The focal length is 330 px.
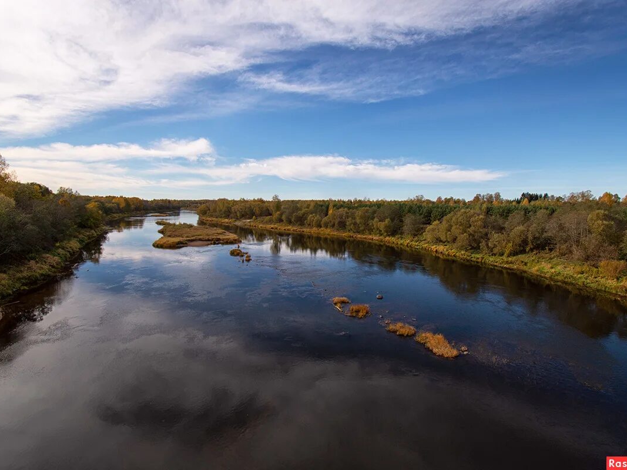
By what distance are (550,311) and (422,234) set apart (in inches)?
1850

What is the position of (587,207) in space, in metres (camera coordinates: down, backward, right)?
(-5.10, -61.42, 50.84)

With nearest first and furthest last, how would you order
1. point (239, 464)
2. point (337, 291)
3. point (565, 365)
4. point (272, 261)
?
point (239, 464) → point (565, 365) → point (337, 291) → point (272, 261)

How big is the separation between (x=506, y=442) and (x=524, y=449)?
2.15 feet

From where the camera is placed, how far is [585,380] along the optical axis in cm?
1985

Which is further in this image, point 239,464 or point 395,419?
point 395,419

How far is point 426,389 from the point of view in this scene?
18.1 meters

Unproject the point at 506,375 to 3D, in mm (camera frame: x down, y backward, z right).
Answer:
(8530, -19947, 11671)

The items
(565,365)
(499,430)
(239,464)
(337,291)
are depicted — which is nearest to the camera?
(239,464)

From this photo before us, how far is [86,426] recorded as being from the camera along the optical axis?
572 inches

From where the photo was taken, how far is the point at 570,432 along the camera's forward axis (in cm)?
1543

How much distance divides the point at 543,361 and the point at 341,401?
48.3 feet

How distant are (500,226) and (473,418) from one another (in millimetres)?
54489

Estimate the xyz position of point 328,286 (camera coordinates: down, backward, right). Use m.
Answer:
(6.07, -37.99, 1.75)

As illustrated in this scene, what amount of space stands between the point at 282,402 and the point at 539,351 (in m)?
18.7

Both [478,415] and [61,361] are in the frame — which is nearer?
[478,415]

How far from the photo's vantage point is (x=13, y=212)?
118 feet

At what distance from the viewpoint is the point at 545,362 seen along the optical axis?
21.7m

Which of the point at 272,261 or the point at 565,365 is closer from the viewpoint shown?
the point at 565,365

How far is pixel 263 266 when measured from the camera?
159ft

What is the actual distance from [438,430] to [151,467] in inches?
480

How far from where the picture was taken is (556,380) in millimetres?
19589

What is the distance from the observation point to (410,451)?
45.3 ft
